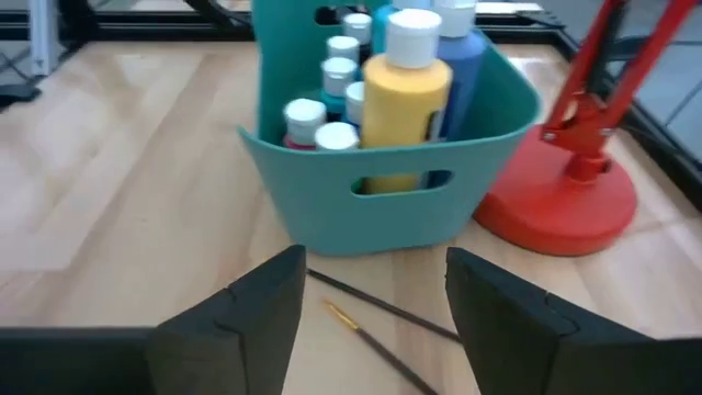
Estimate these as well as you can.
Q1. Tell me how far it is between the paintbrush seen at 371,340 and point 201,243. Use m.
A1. 0.156 meters

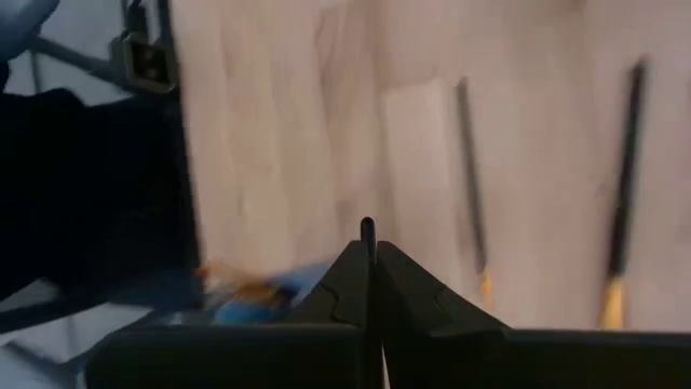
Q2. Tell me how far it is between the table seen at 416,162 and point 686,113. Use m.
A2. 0.154 meters

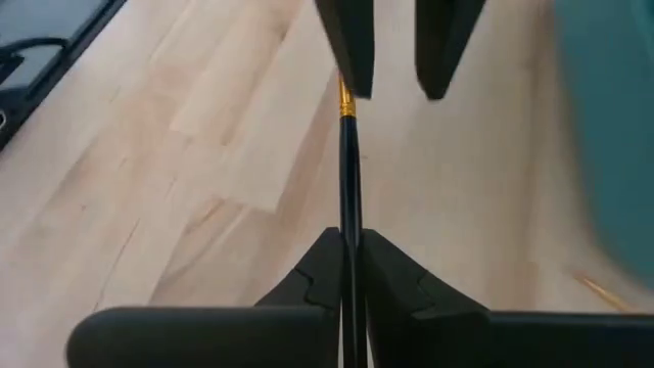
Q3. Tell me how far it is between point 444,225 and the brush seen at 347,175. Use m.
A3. 0.093 meters

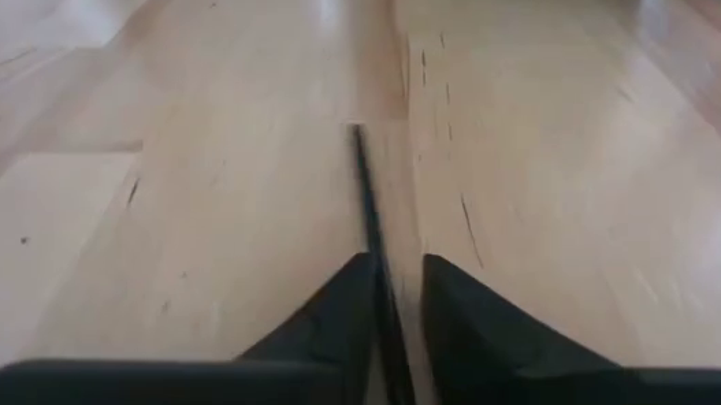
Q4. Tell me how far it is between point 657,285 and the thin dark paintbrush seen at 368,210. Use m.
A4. 0.074 meters

